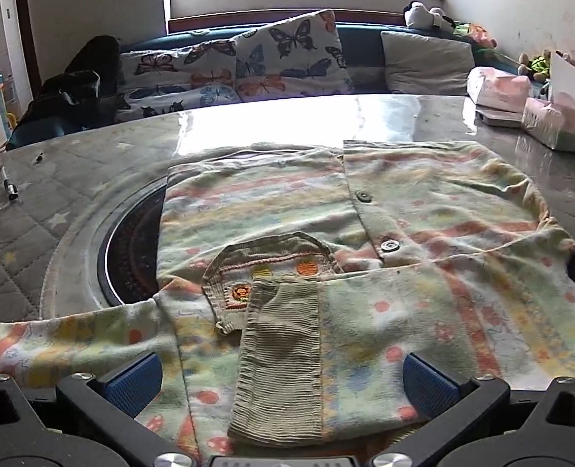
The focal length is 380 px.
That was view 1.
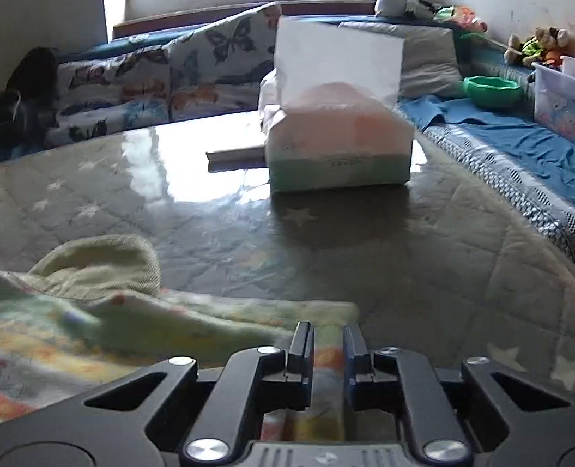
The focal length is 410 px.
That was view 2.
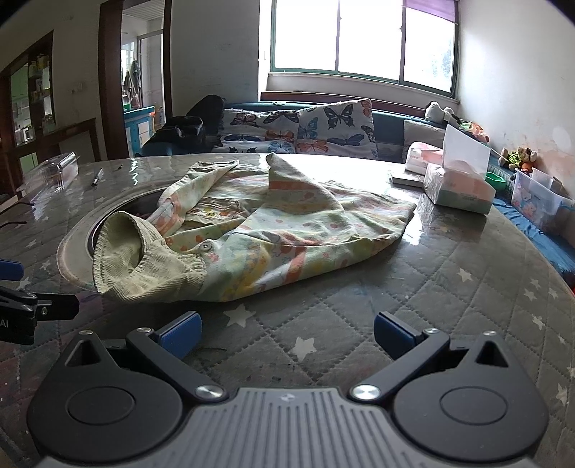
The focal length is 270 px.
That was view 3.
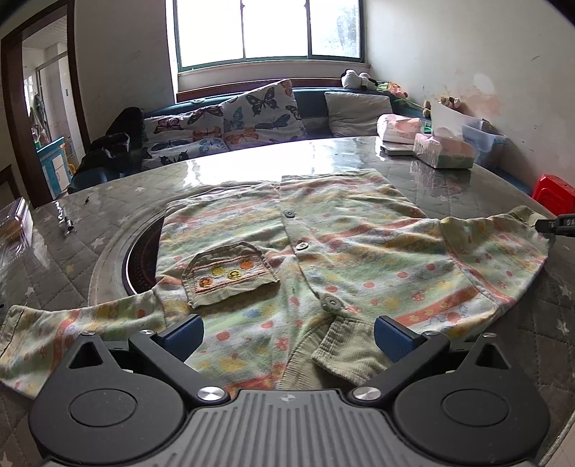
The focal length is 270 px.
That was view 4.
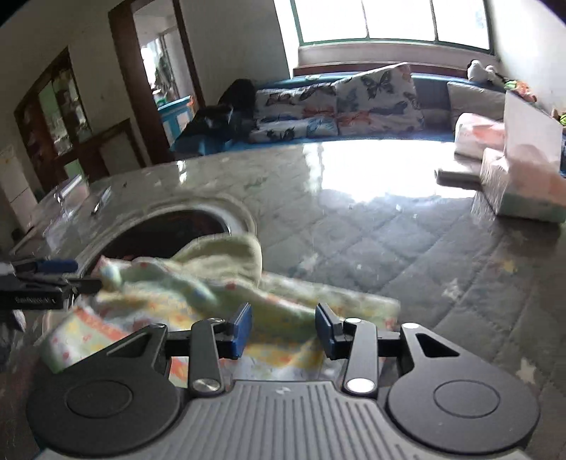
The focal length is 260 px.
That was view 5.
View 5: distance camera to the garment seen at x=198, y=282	21 cm.
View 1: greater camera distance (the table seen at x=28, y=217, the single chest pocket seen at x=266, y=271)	The table.
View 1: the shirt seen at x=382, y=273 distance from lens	21 cm.
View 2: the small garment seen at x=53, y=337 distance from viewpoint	18 cm.
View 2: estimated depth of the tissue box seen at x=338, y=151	31 cm.
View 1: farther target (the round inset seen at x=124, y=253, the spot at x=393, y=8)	The spot at x=393, y=8.
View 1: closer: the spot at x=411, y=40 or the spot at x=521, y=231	The spot at x=521, y=231.
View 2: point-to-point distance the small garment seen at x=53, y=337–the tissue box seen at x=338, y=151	24 cm.
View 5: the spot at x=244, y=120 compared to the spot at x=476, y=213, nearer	The spot at x=476, y=213.
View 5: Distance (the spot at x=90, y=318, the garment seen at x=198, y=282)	13 cm.
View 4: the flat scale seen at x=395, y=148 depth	53 cm.
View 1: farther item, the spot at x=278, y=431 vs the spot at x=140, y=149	The spot at x=140, y=149.
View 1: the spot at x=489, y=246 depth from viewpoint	24 cm.
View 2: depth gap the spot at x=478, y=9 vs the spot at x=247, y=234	167 cm.
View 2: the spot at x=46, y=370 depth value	16 cm.
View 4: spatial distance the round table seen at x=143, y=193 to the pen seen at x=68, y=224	15 cm.
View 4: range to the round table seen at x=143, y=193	42 cm.
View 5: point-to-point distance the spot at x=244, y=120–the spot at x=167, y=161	140 cm.
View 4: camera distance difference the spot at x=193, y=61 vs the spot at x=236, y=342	190 cm.
